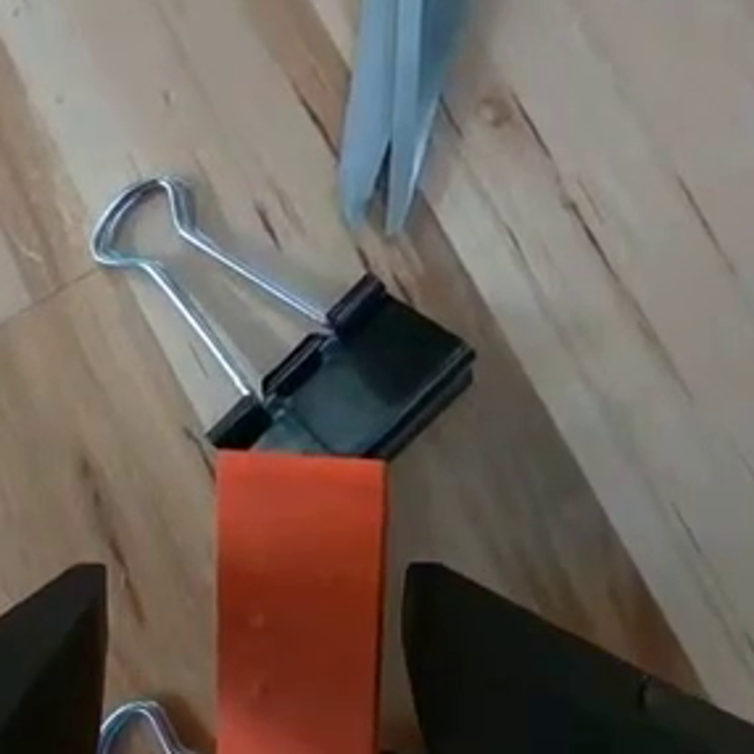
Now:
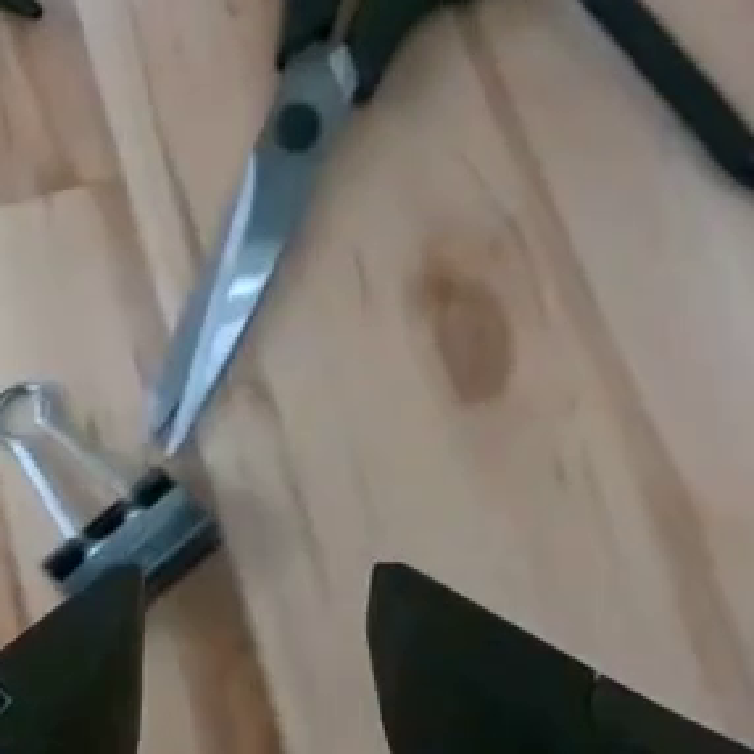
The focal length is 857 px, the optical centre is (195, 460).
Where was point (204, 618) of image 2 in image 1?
[495, 453]
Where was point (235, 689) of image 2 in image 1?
[567, 545]
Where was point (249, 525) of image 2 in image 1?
[530, 305]
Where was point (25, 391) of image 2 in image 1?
[152, 190]
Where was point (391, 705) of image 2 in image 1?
on the gripper
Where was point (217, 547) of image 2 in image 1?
[490, 346]
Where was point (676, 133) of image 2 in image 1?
out of view
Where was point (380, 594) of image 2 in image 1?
on the gripper
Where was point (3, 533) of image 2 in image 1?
[176, 399]
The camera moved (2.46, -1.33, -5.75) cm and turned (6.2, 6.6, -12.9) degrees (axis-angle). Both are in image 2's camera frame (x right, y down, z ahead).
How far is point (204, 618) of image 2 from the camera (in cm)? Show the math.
In image 1: (495, 453)
Lens distortion: small
Without the rotation = (495, 453) rotated by (-6.2, -6.6, 12.9) degrees = (375, 599)
Disparity in x = 375 − 204 = 171 px
Pixels from centre = 375 − 195 = 180 px
Depth = (focal length × move right − pixels from centre × move ahead) ÷ disparity = (857 × 2.46 − 180 × (-5.75)) ÷ 171 = (2108.22 − (-1035)) ÷ 171 = 3143.22 ÷ 171 = 18.4 cm
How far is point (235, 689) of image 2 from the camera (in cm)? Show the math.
In image 1: (567, 545)
Lens distortion: small
Without the rotation = (567, 545) rotated by (-6.2, -6.6, 12.9) degrees = (424, 703)
Disparity in x = 424 − 235 = 189 px
Pixels from centre = 424 − 195 = 229 px
Depth = (focal length × move right − pixels from centre × move ahead) ÷ disparity = (857 × 2.46 − 229 × (-5.75)) ÷ 189 = (2108.22 − (-1316.75)) ÷ 189 = 3424.97 ÷ 189 = 18.1 cm
